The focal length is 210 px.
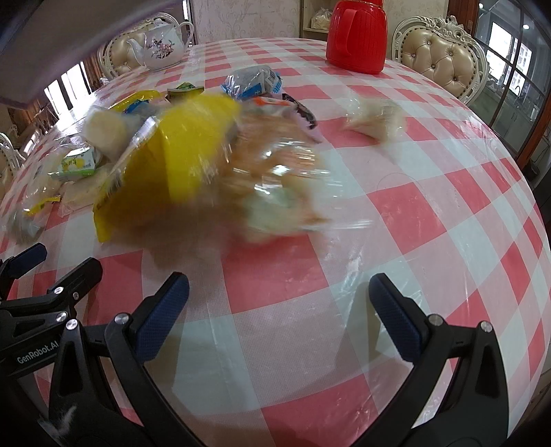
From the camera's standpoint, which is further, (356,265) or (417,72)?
(417,72)

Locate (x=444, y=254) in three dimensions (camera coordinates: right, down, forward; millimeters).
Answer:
(122, 30, 119)

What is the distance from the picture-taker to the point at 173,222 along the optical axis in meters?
0.137

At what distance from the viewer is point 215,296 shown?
0.356 feet

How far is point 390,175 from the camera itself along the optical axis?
164mm

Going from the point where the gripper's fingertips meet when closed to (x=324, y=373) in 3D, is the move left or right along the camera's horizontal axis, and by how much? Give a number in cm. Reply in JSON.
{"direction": "right", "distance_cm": 2.2}

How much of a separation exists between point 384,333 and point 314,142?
0.165 meters

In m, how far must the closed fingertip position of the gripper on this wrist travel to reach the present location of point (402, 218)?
0.096

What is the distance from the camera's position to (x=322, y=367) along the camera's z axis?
0.281 feet

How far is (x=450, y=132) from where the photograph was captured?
22.7cm

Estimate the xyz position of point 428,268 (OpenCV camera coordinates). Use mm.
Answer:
(102, 37, 115)

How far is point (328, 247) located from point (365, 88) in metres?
0.304

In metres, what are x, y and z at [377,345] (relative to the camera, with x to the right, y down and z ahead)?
(0.054, 0.071, 0.090)

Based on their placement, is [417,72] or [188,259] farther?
[417,72]

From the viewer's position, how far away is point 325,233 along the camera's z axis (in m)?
0.132

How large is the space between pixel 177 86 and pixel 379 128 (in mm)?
348

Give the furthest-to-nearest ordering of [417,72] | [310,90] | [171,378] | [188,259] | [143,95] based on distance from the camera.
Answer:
1. [417,72]
2. [310,90]
3. [143,95]
4. [188,259]
5. [171,378]

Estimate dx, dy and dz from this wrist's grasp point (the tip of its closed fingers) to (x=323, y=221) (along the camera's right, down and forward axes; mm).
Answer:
(28, -32, 8)

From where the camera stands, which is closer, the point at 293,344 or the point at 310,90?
the point at 293,344

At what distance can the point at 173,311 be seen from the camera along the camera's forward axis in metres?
0.087

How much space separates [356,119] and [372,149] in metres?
0.043

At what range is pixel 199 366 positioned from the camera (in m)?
0.084

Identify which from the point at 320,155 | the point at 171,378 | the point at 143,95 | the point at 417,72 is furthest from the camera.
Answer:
the point at 417,72

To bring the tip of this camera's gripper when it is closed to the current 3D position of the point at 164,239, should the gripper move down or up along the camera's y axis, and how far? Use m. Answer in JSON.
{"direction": "up", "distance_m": 0.020}

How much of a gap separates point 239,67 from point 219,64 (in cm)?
7.7

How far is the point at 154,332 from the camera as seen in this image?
2.65 inches

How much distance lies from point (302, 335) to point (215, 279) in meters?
0.058
